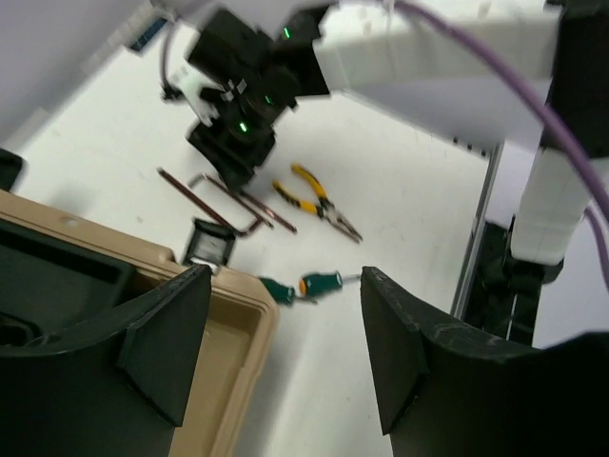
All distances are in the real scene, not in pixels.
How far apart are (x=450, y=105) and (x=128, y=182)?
0.58 metres

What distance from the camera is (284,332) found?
52.0 cm

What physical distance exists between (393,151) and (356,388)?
0.40m

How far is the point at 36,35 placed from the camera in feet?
1.80

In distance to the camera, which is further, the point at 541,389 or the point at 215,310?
the point at 215,310

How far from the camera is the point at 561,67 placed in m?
0.25

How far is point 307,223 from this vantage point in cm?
59.0

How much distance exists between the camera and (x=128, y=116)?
620 millimetres

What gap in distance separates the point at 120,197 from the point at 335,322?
0.37m

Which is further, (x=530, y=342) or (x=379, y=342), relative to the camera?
(x=530, y=342)

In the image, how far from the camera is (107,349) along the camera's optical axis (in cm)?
7.1

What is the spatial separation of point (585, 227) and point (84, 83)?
920 mm

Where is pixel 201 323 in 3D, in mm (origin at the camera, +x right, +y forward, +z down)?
(-36, 138, 34)

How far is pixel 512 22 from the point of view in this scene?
249mm

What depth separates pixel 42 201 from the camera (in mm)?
543

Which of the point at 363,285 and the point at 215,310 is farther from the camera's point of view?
the point at 215,310

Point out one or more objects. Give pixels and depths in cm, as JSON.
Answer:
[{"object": "black tray", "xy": [57, 286], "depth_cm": 37.5}]

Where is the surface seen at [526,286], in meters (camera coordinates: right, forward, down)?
(0.306, 0.494, 0.072)
